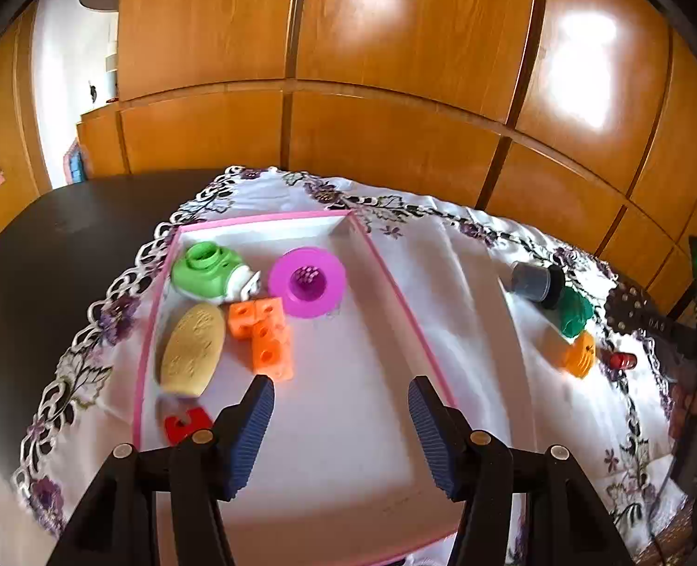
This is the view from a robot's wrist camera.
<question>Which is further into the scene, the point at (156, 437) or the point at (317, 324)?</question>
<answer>The point at (317, 324)</answer>
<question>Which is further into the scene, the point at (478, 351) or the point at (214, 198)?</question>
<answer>The point at (214, 198)</answer>
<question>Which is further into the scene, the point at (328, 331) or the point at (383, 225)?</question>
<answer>The point at (383, 225)</answer>
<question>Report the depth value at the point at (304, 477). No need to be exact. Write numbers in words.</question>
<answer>Thirteen centimetres</answer>
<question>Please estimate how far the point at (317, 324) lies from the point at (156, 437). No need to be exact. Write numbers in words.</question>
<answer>Fourteen centimetres</answer>
